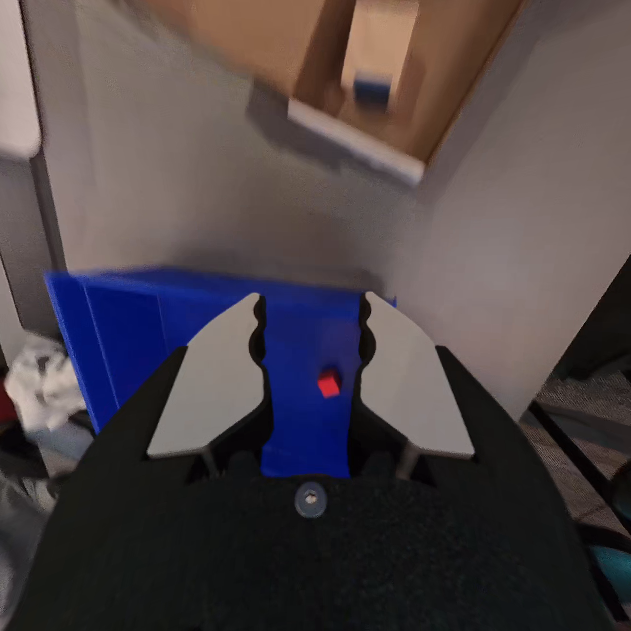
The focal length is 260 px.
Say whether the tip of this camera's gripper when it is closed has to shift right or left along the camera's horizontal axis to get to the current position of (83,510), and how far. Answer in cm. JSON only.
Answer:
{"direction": "left", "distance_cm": 4.3}

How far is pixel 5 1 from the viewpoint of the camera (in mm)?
248

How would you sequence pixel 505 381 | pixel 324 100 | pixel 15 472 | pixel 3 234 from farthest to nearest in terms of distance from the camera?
pixel 15 472 → pixel 3 234 → pixel 505 381 → pixel 324 100

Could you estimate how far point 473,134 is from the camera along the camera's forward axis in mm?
204

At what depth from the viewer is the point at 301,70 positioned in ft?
0.56

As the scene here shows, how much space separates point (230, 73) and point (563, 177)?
283 millimetres

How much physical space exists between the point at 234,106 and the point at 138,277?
175mm

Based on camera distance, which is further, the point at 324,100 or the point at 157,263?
the point at 157,263

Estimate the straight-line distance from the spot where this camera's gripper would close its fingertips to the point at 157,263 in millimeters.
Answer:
261

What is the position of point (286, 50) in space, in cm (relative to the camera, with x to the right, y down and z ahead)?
(-1.8, -16.5, 16.4)

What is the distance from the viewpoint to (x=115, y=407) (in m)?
0.30

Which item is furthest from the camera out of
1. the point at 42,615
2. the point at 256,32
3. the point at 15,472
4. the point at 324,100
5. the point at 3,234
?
the point at 15,472

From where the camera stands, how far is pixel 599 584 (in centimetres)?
101.6

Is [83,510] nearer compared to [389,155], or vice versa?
[83,510]

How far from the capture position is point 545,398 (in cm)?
93.1

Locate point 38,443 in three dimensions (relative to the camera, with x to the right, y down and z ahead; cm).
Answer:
(-54.5, 25.2, 52.1)

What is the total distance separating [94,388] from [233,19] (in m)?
0.34

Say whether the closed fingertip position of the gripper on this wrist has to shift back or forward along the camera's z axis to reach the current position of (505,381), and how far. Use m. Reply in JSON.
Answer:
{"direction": "forward", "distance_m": 0.123}

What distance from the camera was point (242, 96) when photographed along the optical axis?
23.3 cm

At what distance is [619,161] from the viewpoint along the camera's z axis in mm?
189

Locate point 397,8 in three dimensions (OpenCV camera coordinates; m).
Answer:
(0.049, -0.186, 0.160)

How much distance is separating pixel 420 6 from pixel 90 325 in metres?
0.38

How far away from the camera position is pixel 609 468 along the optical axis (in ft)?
3.20

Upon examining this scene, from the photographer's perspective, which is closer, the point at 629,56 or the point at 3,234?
the point at 629,56

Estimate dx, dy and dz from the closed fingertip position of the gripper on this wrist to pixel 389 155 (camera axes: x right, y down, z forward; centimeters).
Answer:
(5.0, -9.7, 3.3)

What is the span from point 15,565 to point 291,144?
4.107ft

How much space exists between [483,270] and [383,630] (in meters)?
0.26
